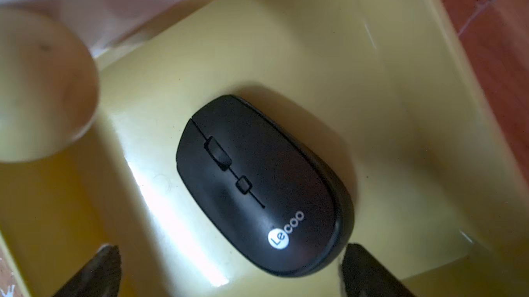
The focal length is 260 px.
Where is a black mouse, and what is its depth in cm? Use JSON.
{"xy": [260, 186], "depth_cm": 12.3}
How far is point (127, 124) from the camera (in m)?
0.164
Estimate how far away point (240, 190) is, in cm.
12.5
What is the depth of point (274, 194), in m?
0.121
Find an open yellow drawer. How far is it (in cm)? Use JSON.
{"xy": [387, 62], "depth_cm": 13.2}
